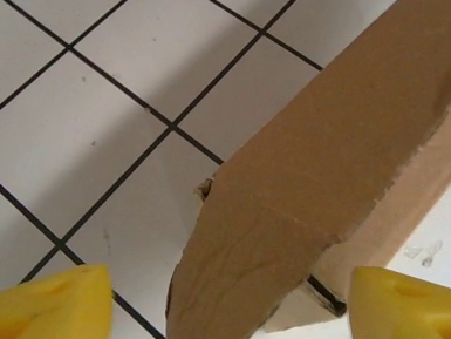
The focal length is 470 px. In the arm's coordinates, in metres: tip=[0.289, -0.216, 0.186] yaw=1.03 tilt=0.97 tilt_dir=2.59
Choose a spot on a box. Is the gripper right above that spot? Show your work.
Box: pixel (322, 196)
Where the gripper would land: (227, 303)
Error right in the picture ~ 0.023 m
Error up in the picture ~ 0.022 m
Picture right, in the arm's axes = (cos(yaw), sin(yaw)) = (cos(1.03), sin(1.03)) = (0.515, 0.857)
Picture up, in the arm's axes = (-sin(yaw), cos(yaw)) = (-0.857, 0.515)
Move = error right * picture right + error up * picture up = 0.023 * (0.515, 0.857) + 0.022 * (-0.857, 0.515) = (-0.007, 0.031) m
New position = tip + move = (0.289, -0.216) + (-0.007, 0.031) = (0.282, -0.185) m
Distance to move = sqrt((-0.007)**2 + 0.031**2) = 0.032 m
Lined up (within 0.02 m)? 0.032 >= 0.02, so no
